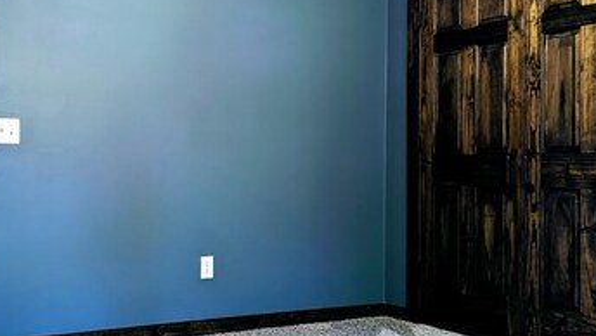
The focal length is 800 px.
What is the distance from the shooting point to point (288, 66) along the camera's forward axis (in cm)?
427

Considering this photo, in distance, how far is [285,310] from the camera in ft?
14.0

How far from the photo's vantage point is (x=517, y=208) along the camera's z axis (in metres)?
3.93

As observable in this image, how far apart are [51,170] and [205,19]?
1092mm

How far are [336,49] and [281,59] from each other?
365 millimetres

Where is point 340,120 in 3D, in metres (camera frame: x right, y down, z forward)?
(0.23, -0.26, 4.46)

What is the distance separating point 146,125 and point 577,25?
2.01m

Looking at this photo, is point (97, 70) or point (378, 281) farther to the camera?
point (378, 281)

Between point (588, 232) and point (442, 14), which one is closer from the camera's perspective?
point (588, 232)

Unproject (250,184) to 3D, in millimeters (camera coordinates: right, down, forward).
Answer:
(-250, 86, 4150)

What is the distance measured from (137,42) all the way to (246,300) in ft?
4.69

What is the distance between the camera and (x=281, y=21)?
4.25 m

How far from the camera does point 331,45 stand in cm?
442

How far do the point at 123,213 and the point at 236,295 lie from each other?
758 millimetres

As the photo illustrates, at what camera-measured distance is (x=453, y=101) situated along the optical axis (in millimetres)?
4258

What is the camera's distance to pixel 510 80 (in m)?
3.96

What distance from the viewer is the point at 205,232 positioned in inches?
157

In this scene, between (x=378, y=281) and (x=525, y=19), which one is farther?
(x=378, y=281)

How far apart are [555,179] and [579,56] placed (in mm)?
558

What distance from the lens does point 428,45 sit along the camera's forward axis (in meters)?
4.39

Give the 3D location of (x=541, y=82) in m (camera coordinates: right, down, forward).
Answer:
(1.12, -0.40, 3.82)
